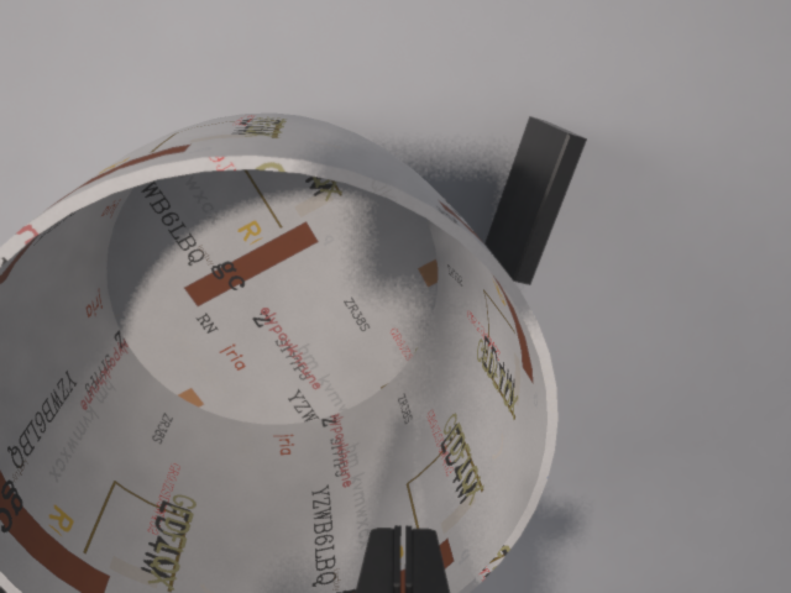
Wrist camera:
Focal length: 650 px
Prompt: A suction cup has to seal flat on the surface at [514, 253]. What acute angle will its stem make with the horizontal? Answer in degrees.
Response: ~0 degrees

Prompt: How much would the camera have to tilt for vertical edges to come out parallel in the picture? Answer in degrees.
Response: ~65 degrees

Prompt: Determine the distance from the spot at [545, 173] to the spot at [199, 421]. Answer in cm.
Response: ~16.6 centimeters

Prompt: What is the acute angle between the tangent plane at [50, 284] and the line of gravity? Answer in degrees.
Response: ~4 degrees

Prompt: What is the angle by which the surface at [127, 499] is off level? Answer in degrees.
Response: ~87 degrees

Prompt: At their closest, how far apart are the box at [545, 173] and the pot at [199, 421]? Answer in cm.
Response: ~1.3 centimeters

